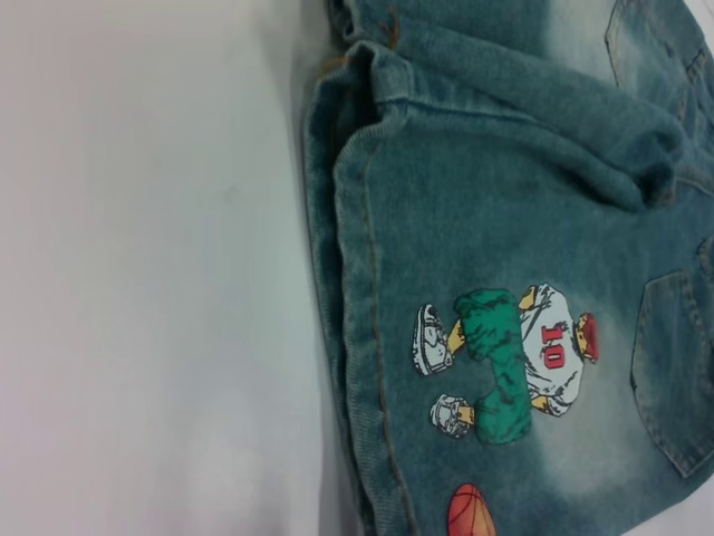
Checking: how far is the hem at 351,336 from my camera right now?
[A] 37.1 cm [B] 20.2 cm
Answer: B
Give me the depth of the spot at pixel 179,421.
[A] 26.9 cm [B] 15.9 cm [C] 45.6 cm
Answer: B
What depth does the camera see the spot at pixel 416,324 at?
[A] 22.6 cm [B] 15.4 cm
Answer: A
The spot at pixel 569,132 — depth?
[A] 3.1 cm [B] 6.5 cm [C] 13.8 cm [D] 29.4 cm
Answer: D
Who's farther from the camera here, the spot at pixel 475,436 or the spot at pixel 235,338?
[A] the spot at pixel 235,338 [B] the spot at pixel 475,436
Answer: B
